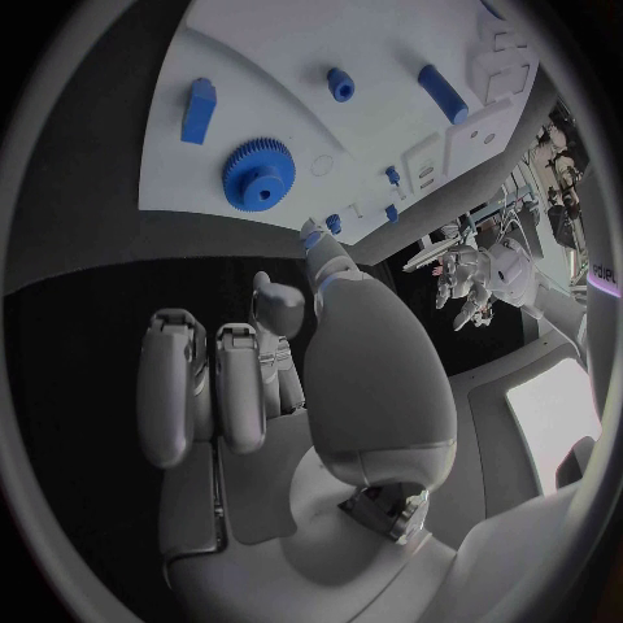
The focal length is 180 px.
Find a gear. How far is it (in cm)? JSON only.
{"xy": [258, 175], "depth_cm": 10.6}
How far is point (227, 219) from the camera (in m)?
0.163
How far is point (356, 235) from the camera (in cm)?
34.1
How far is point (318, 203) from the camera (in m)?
0.199
